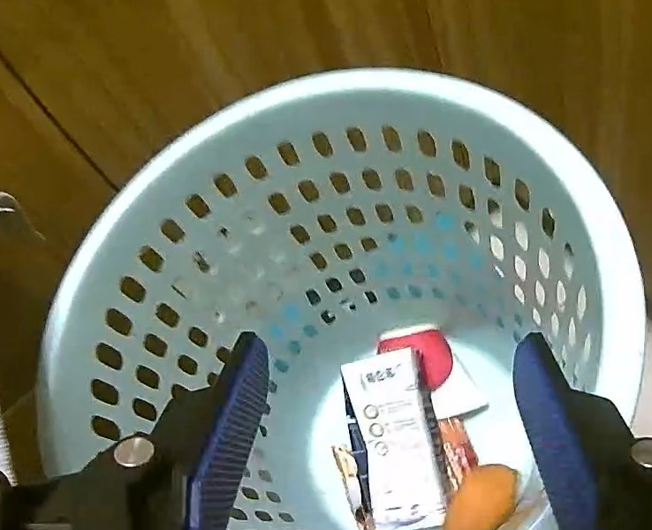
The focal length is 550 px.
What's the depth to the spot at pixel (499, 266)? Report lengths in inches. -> 12.0 inches
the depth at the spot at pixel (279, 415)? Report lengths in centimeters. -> 40.6 centimeters
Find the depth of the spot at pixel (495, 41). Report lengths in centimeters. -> 60.0 centimeters
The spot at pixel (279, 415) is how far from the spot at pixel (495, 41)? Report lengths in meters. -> 0.494 meters
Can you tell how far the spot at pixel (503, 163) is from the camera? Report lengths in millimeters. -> 235 millimeters
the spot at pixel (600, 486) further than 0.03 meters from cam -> Yes
